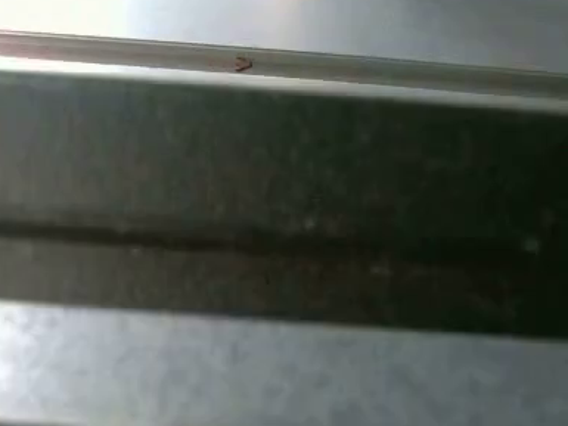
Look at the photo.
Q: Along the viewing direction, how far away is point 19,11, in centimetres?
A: 21.5 cm
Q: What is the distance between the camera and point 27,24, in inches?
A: 8.5 in
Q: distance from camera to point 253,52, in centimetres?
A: 21.6 cm
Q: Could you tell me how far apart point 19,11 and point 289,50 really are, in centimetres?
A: 9.9 cm
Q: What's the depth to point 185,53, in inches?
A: 8.5 in
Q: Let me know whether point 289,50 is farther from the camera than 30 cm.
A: no
